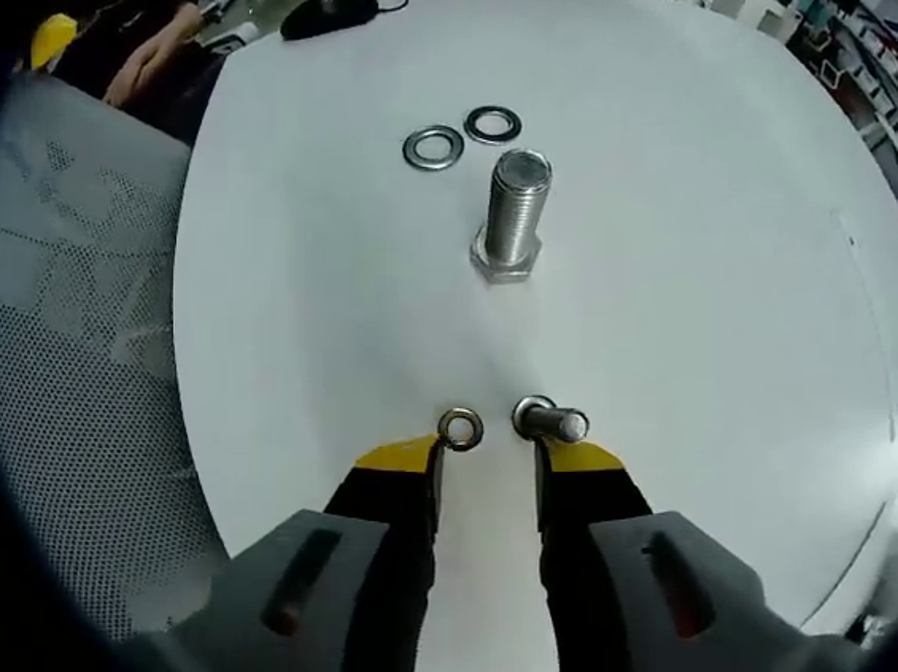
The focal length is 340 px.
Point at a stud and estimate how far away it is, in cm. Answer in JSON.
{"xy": [512, 215], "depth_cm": 11.0}
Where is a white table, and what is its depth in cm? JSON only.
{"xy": [708, 231], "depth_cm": 16.8}
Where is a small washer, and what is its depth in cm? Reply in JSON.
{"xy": [460, 428], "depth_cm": 13.1}
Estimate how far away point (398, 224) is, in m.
0.162
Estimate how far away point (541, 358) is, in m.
0.142
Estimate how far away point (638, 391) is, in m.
0.137
